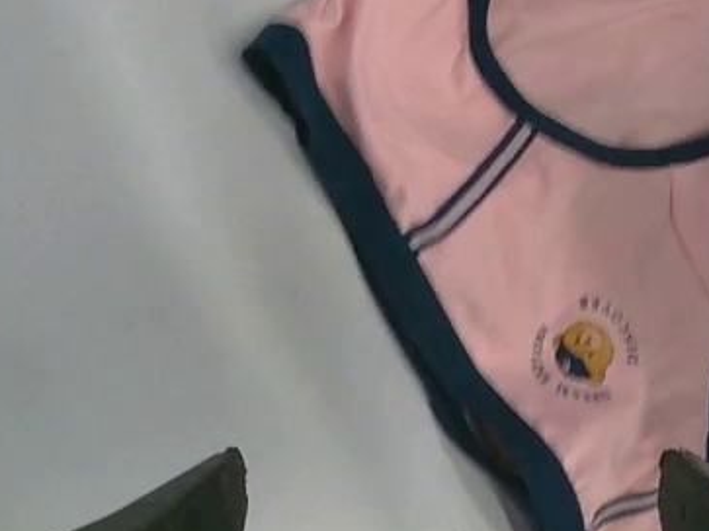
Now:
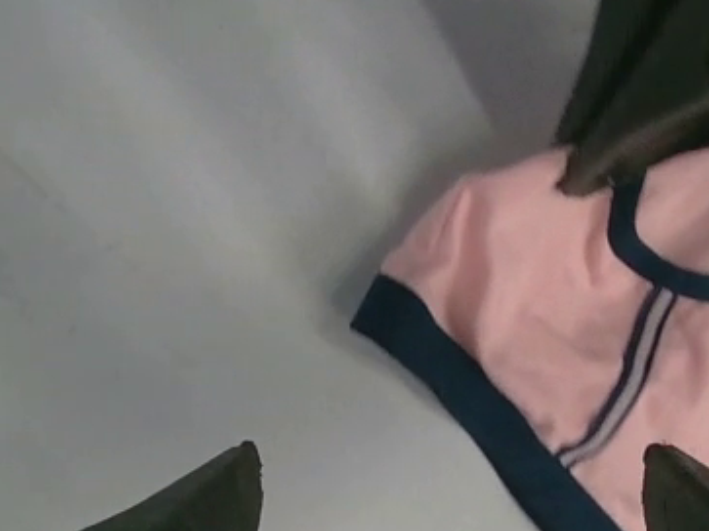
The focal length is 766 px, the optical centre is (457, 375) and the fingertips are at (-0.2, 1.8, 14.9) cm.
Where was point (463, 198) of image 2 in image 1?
out of view
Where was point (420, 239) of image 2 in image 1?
out of view
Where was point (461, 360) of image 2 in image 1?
[333, 115]
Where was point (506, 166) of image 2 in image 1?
out of view
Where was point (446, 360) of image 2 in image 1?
[321, 112]
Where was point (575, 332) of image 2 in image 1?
[438, 130]
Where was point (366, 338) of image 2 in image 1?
[249, 64]
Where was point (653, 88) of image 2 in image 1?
out of view
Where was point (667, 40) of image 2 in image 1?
out of view
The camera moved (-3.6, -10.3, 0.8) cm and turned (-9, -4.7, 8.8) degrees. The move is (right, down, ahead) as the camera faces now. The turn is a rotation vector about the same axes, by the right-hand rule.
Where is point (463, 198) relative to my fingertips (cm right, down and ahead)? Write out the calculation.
In image 1: out of view, so can't triangulate
Depth by eye: about 19.5 cm
Right of the camera = (x - centre x) * depth / focal length = (463 - 457) * 19.5 / 766 = 0.2 cm
Down from the camera = (y - centre y) * depth / focal length = (198 - 375) * 19.5 / 766 = -4.5 cm
Offset = (right, down, depth) - fingertips = (0.2, -4.5, 19.5) - (-0.2, 1.8, 14.9) = (0.4, -6.3, 4.6) cm
If I closed now, would that point be between the fingertips? no
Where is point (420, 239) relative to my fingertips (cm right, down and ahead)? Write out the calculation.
In image 1: out of view, so can't triangulate
Depth by eye: about 19.5 cm
Right of the camera = (x - centre x) * depth / focal length = (420 - 457) * 19.5 / 766 = -0.9 cm
Down from the camera = (y - centre y) * depth / focal length = (239 - 375) * 19.5 / 766 = -3.5 cm
Offset = (right, down, depth) - fingertips = (-0.9, -3.5, 19.5) - (-0.2, 1.8, 14.9) = (-0.7, -5.3, 4.6) cm
If I closed now, would that point be between the fingertips? no
